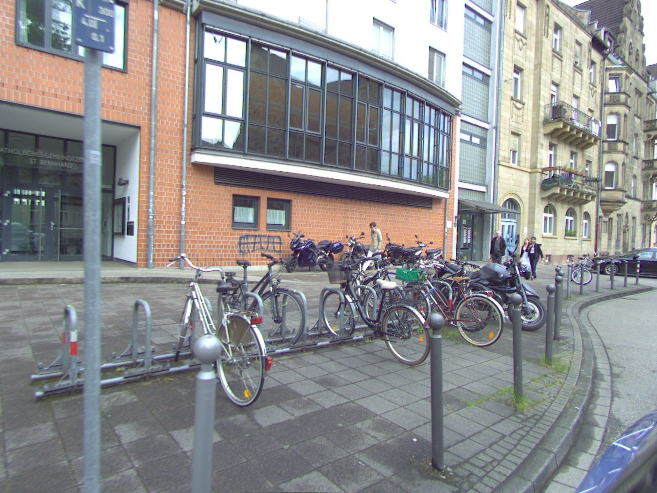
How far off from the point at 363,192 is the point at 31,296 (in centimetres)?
1166

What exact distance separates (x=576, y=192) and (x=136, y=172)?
26.1m

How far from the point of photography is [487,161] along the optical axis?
2235 centimetres

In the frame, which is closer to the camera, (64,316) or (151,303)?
(64,316)

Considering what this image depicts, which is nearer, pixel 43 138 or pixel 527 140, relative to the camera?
pixel 43 138

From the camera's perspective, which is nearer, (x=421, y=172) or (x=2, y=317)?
(x=2, y=317)

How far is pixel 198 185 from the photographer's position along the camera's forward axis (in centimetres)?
1149

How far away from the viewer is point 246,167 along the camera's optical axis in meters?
12.0

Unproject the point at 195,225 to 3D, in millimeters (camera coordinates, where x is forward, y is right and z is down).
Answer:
(11501, -3843, -593)

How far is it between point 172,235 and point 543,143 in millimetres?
22547

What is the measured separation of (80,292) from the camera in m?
7.36

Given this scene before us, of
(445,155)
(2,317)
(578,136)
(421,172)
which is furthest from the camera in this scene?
(578,136)

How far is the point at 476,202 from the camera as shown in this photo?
19549 mm

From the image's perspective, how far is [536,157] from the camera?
81.6 feet

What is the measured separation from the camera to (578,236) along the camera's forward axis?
28.7m

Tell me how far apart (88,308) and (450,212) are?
16.7 metres

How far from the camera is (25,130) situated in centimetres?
1077

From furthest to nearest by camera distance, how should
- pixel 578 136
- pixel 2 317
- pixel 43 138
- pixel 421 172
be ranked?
pixel 578 136
pixel 421 172
pixel 43 138
pixel 2 317

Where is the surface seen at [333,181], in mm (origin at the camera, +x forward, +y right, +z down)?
(14865, 161, -2272)

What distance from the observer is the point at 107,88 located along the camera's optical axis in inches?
61.1

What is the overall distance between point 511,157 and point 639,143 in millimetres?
23583

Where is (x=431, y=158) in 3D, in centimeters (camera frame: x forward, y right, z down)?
(2073, 509, -422)

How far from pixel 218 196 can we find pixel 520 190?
18.9m
